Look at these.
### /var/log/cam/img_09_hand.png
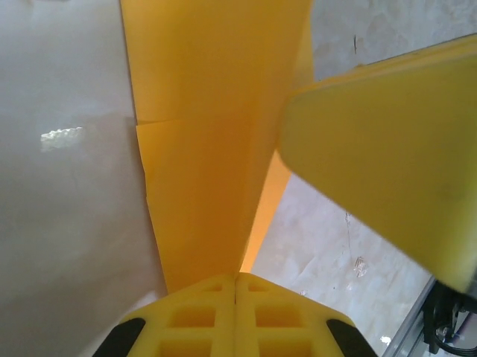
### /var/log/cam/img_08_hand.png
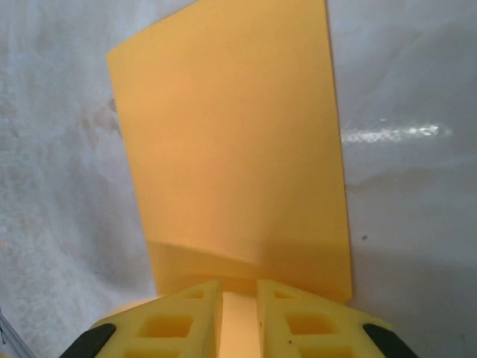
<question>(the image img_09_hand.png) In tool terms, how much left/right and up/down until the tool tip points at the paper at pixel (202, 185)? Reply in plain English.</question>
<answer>Correction is 0.5 inches to the left and 0.9 inches up.</answer>
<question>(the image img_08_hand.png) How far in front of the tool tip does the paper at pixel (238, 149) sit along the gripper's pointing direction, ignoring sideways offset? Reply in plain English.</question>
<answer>Approx. 1.0 inches.</answer>
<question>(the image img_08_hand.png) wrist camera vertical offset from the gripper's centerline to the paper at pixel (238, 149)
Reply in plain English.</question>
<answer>Estimate: 1.5 inches up.</answer>
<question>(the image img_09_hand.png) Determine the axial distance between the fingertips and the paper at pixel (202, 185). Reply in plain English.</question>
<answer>Roughly 1.1 inches ahead of the tips.</answer>
